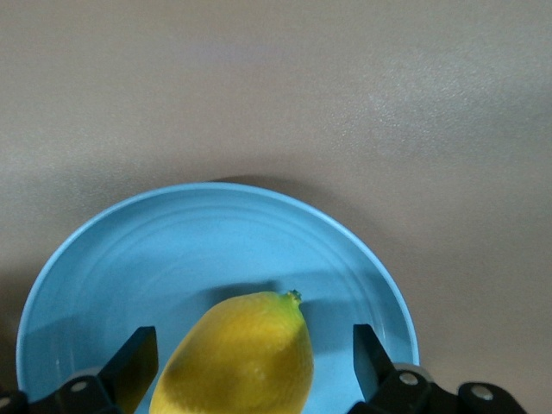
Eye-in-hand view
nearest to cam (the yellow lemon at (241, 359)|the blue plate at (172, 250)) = The yellow lemon.
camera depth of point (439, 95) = 6.5 in.
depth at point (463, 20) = 6.3 in.
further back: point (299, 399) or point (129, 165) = Point (129, 165).
